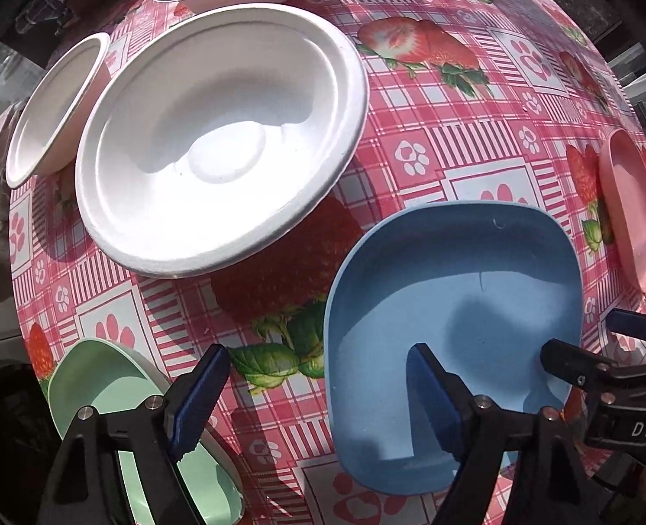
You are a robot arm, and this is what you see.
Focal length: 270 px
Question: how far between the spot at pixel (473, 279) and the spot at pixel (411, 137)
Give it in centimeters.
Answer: ~8.0 cm.

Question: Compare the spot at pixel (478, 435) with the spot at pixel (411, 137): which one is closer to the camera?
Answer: The spot at pixel (478, 435).

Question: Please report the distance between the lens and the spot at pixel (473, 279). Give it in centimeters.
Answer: ~11.8 cm.

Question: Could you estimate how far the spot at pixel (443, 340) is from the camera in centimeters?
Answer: ~11.7 cm.

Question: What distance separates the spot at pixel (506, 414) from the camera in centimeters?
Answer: ~6.3 cm.

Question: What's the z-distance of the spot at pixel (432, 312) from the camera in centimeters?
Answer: ~11.8 cm.

